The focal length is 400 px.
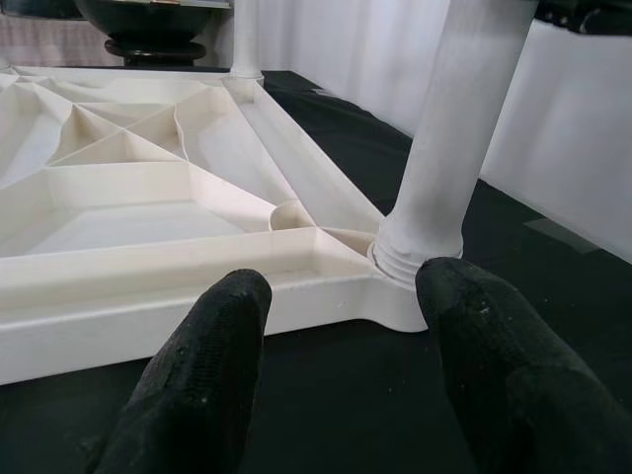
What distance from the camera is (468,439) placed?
2.71 inches

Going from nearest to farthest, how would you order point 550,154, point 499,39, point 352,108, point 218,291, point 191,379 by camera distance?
point 191,379 < point 218,291 < point 499,39 < point 550,154 < point 352,108

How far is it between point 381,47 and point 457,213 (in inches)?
23.34

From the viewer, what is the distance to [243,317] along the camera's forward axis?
0.079 metres

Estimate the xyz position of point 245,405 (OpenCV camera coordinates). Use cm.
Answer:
(-1.4, 3.2, 7.7)

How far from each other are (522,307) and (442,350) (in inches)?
0.68

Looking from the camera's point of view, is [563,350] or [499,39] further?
[499,39]

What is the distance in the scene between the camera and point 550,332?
0.065 metres

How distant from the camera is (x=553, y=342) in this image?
0.062m

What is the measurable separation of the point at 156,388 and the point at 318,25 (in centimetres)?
94.5

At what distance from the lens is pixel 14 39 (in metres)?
1.001

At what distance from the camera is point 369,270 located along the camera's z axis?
0.779ft

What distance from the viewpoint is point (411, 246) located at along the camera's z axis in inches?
8.97

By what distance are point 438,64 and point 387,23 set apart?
22.89 inches

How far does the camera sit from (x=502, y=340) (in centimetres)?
6.4

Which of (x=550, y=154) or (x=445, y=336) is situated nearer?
(x=445, y=336)

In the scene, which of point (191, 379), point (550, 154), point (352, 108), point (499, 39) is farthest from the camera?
point (352, 108)

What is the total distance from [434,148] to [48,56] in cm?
120.8

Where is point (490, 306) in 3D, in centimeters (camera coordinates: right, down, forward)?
(3.0, 1.2, 7.0)

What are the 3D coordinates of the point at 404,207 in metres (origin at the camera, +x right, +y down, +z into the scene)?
(0.049, -0.017, 0.228)

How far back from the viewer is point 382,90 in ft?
2.382

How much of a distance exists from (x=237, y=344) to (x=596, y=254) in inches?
17.94
